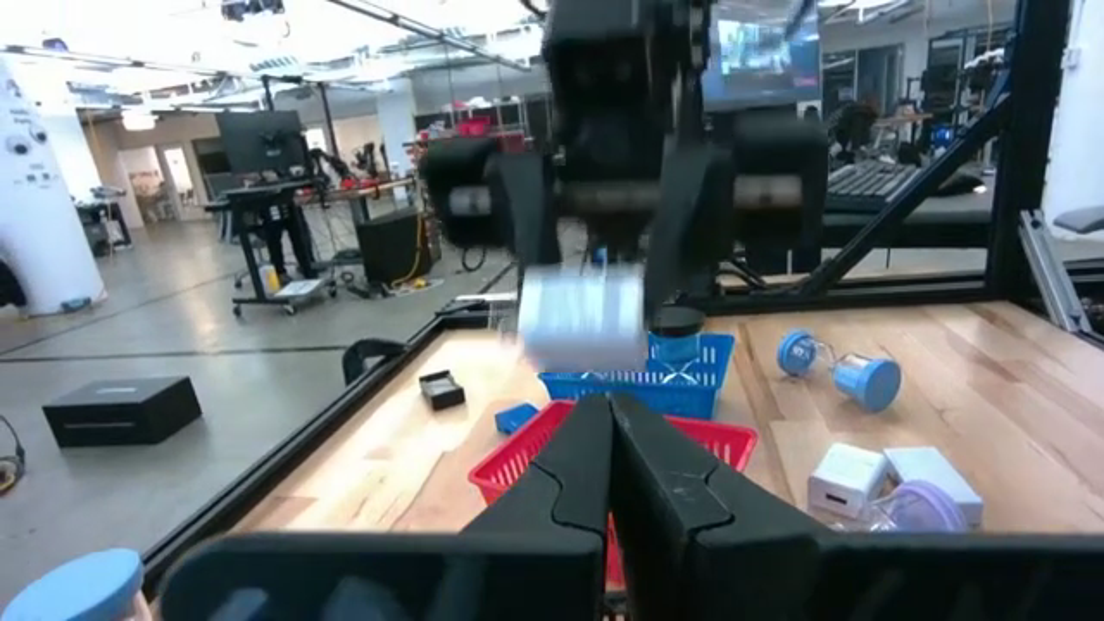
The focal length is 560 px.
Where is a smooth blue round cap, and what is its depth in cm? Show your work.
Location: (799, 345)
Endpoints: (796, 330), (796, 375)
Span in pixels = 375 - 330 = 45 px
Real span ≈ 4.3 cm
Depth = focal length × real span / span in pixels = 560 × 4.3 / 45 = 53.5 cm
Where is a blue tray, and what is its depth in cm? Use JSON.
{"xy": [683, 397], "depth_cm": 43.6}
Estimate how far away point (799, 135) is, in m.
0.236
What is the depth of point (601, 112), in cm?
26.1
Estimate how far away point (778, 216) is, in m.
0.254
